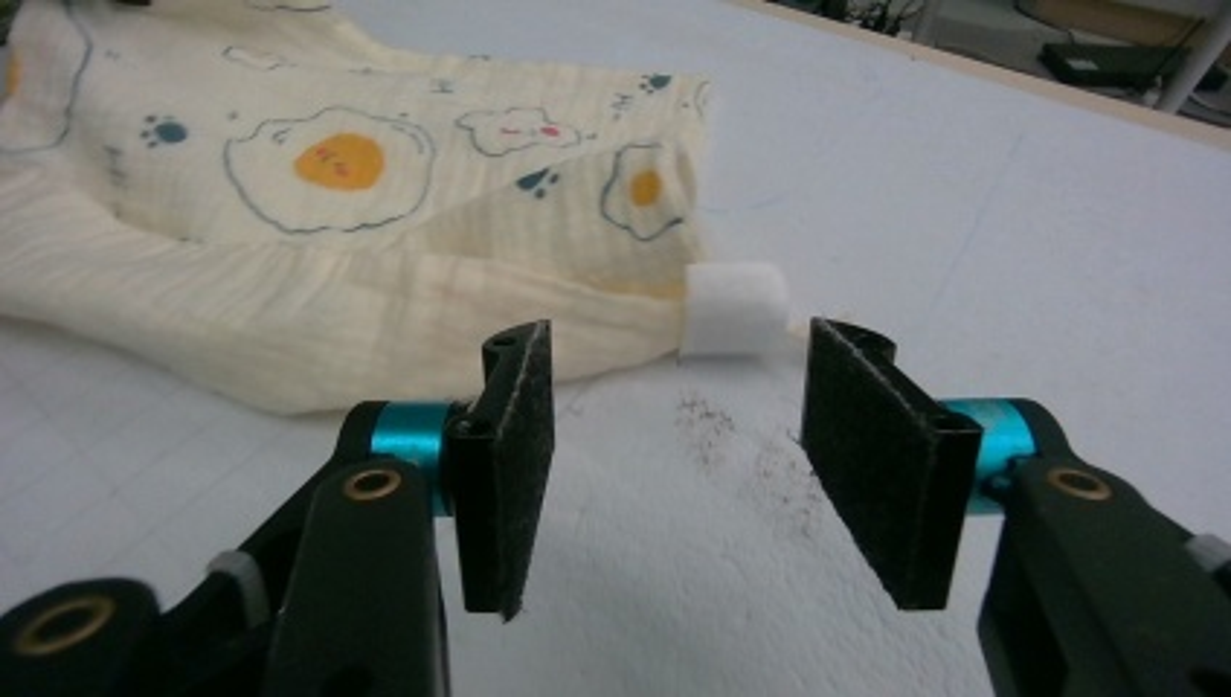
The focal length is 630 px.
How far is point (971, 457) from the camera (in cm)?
7.1
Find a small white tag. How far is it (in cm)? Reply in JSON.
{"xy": [733, 309], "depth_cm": 18.7}
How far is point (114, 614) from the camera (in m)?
0.051
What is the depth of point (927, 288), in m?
0.228
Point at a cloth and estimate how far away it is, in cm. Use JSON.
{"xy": [288, 248], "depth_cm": 20.0}
